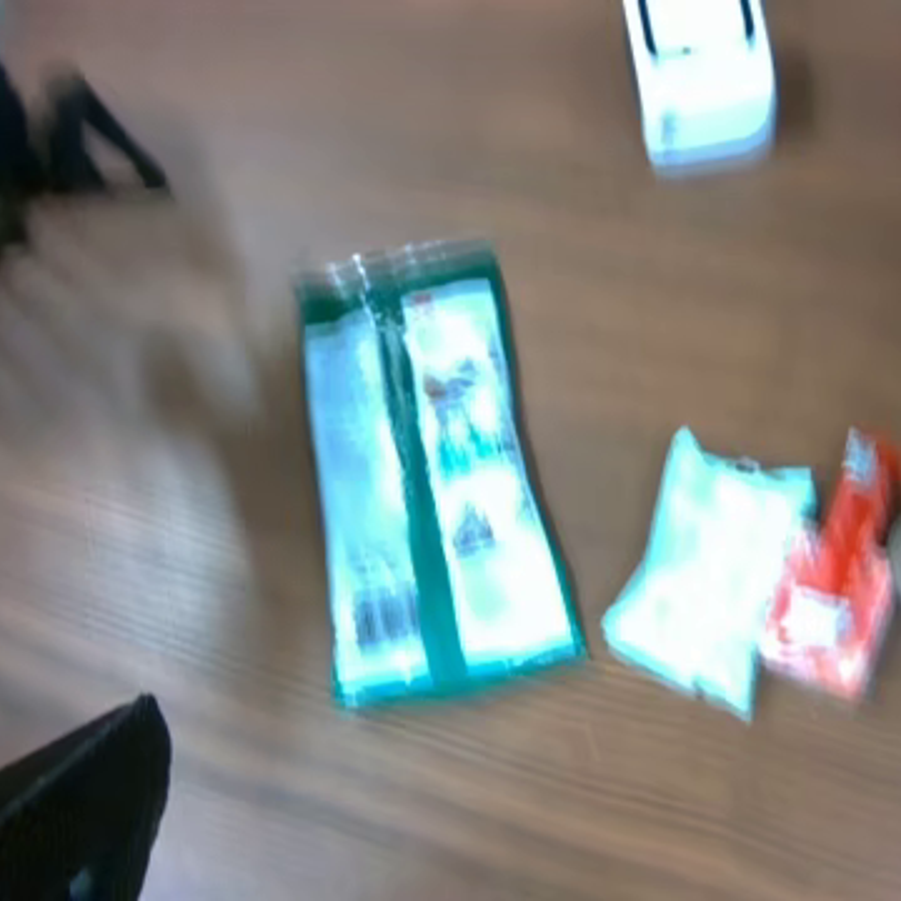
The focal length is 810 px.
Reading across the image the way English is read, which one comes later, the packet at x=829, y=614 or the barcode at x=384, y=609?
the packet
If the packet at x=829, y=614 drifted to the right in the image, would it gain clearance from the barcode?
yes
